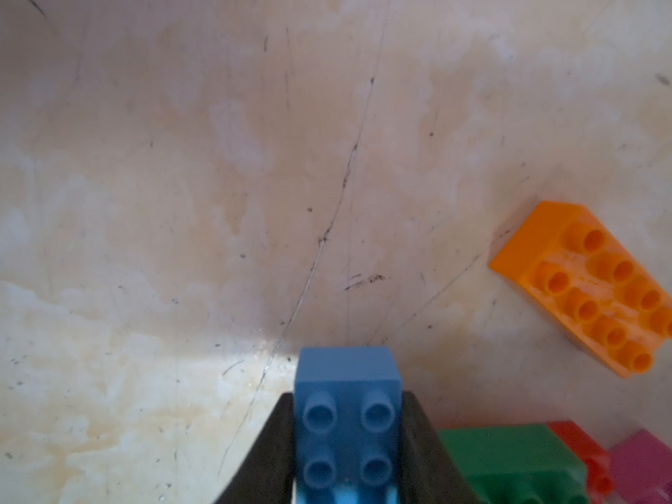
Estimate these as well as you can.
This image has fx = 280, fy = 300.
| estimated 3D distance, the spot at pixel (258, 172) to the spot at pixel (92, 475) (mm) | 141 |
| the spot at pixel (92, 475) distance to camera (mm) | 125 |
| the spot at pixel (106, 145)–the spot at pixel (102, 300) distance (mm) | 52 |
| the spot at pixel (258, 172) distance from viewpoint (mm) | 100 |
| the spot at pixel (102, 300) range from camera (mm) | 108 |
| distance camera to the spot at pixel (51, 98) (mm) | 92 |
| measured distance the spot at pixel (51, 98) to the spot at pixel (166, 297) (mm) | 69 |
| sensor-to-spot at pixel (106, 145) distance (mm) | 96 |
